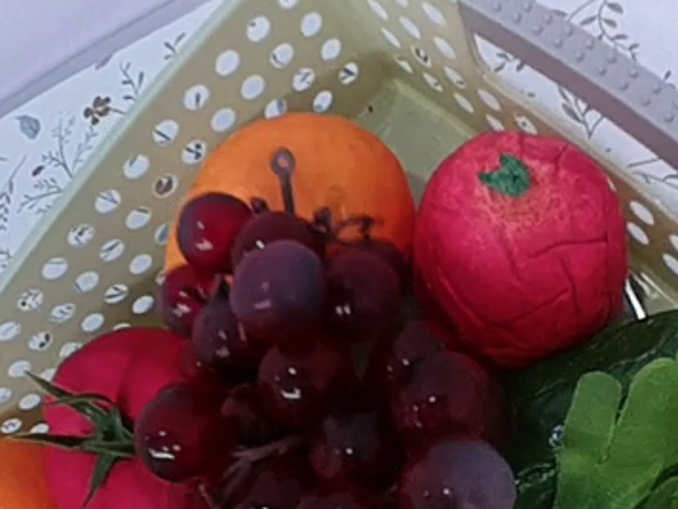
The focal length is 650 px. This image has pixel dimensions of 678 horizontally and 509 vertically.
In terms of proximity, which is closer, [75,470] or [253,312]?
[253,312]

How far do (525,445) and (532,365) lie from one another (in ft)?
0.08

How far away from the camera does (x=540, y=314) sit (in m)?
0.15

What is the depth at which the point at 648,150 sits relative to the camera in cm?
14.7

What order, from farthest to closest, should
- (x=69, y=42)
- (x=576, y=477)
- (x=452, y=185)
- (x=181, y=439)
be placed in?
(x=69, y=42)
(x=452, y=185)
(x=576, y=477)
(x=181, y=439)

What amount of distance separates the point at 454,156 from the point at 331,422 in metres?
0.08

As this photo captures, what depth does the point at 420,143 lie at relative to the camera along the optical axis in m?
0.24

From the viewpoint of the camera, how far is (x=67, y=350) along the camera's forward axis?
0.23 m

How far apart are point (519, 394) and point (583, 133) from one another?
0.07 m

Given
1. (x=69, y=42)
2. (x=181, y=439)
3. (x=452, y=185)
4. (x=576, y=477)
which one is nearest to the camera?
(x=181, y=439)

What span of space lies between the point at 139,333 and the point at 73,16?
0.24m

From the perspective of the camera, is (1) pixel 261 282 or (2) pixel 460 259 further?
(2) pixel 460 259

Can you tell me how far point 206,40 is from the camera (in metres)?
0.19

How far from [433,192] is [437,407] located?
0.07 metres

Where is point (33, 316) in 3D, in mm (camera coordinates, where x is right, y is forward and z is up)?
(-107, 209, -21)

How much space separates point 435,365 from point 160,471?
0.06 m

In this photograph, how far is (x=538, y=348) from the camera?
0.530ft

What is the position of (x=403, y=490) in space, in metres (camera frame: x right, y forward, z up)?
(0.012, 0.111, -0.042)

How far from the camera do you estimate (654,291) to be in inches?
7.59

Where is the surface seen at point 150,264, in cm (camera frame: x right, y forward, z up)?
(-6.8, 22.9, -0.3)

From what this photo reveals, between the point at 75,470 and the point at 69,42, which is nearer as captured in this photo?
the point at 75,470

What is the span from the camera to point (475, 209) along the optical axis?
0.518ft

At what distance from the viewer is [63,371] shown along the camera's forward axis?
0.645 feet
